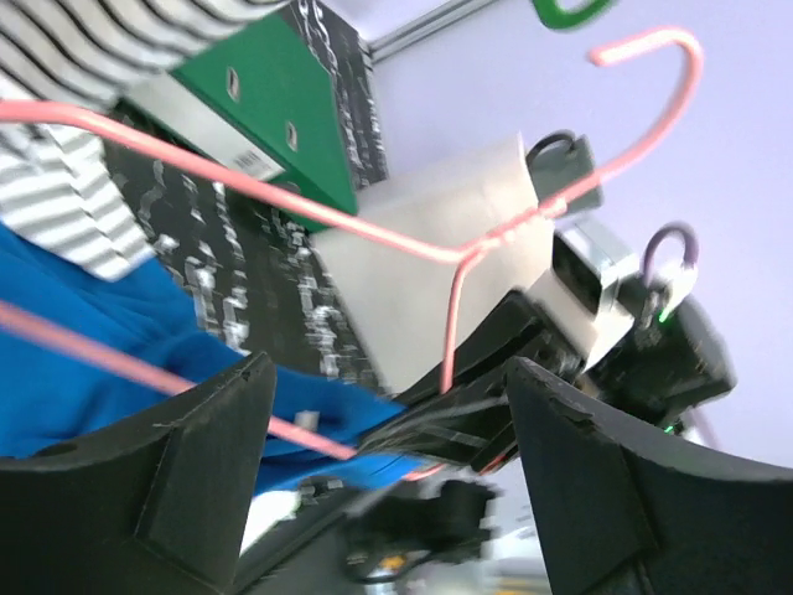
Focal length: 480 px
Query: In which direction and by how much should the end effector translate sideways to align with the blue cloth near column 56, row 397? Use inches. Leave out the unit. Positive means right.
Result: -8.5
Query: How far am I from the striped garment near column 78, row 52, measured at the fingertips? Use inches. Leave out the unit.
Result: 9.5
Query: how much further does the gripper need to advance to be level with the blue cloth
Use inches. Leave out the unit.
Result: 2.7
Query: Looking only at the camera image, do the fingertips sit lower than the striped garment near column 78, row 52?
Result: yes
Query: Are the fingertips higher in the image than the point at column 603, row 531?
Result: yes
